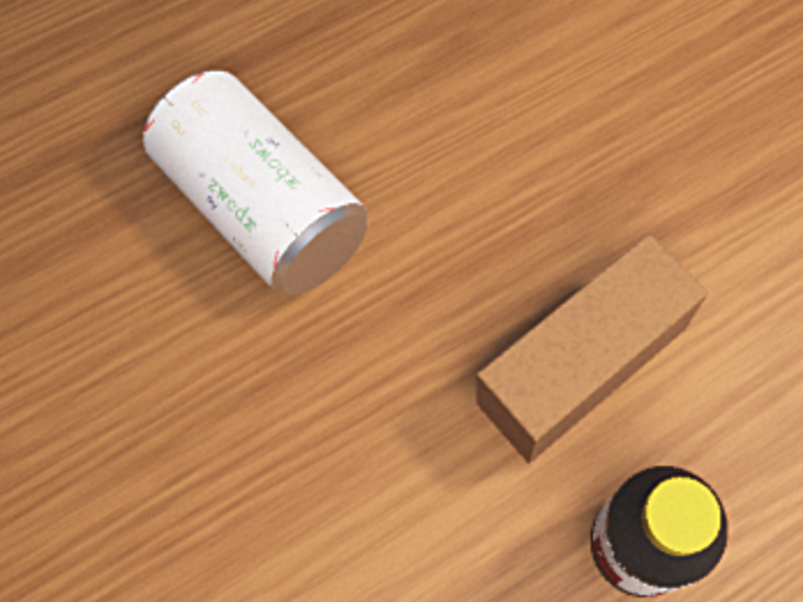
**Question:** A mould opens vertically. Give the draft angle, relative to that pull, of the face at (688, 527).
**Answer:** ~90°.

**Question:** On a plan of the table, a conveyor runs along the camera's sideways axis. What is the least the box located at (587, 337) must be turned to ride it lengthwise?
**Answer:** ~39°.

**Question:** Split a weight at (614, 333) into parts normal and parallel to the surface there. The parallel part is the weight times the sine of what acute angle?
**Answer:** ~0°.

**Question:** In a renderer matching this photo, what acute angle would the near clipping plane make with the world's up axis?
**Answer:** ~69°.

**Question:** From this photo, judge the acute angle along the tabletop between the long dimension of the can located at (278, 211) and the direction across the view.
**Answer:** ~48°.

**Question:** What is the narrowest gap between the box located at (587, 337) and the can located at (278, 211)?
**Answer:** ~4.3 inches.

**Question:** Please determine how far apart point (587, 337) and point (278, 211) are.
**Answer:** ~6.7 inches.

